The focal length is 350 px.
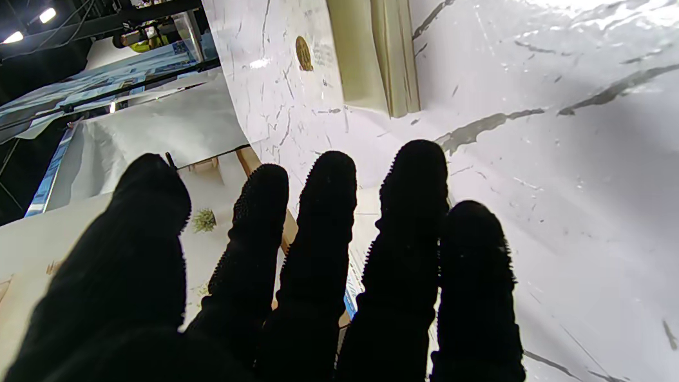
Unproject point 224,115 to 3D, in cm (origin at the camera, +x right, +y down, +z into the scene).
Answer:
(-77.8, -50.8, 229.4)

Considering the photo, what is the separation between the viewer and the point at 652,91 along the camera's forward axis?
0.091 meters

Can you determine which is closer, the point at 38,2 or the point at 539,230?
the point at 539,230

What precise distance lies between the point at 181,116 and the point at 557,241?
2663 mm

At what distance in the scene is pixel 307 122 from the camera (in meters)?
0.350

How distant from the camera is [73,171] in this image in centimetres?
218.0

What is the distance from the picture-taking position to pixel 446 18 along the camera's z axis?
0.138 metres

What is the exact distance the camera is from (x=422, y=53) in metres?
0.158

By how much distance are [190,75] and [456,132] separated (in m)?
1.513

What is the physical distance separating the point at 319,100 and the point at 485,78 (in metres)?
0.181

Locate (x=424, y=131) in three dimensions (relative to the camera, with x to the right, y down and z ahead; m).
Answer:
(0.041, -0.029, 0.179)

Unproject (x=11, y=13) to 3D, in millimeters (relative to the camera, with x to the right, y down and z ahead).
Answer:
(-4350, -2368, 4134)

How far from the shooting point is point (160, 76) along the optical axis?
1.435 meters

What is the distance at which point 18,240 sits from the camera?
3.083 feet

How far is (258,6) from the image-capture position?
35.9cm

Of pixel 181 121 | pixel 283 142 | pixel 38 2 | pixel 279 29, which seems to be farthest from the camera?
pixel 38 2

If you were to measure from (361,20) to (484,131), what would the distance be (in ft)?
0.246

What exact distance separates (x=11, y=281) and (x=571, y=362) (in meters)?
1.184

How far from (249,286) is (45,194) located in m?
2.485

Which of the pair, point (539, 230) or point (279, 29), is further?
point (279, 29)

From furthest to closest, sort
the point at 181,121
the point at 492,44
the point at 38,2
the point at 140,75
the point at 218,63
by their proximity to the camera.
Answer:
the point at 38,2, the point at 181,121, the point at 140,75, the point at 218,63, the point at 492,44

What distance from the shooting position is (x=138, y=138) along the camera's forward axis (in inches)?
92.42

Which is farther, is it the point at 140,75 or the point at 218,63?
the point at 140,75
